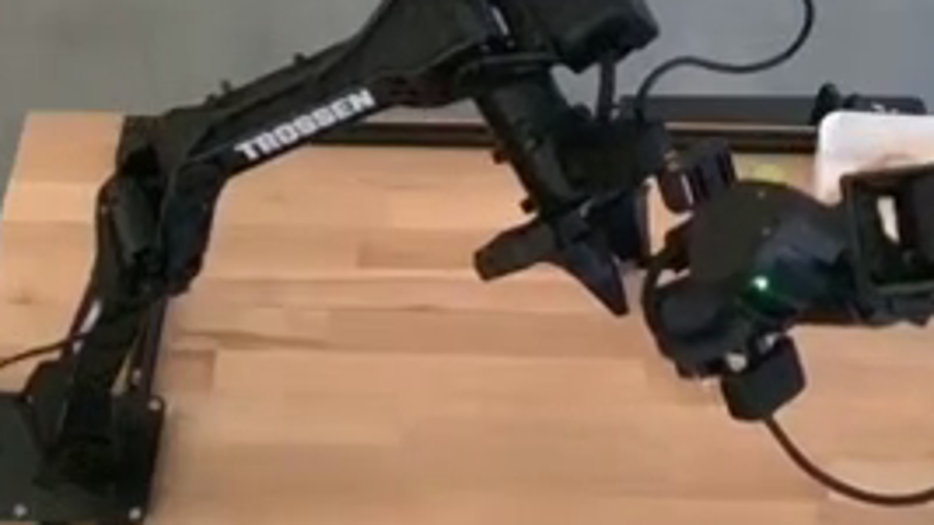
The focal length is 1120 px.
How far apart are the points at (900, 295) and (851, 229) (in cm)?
4.5
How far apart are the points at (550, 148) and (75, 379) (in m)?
0.426
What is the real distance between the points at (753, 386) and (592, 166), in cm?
18.0
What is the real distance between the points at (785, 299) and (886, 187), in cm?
8.7
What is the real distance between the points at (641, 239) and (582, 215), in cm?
6.5
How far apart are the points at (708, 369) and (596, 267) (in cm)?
14.2
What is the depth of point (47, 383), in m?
0.915
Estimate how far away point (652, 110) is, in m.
0.749
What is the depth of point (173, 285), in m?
0.758
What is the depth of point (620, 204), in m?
0.801
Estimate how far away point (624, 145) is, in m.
0.715
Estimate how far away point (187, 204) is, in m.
0.713
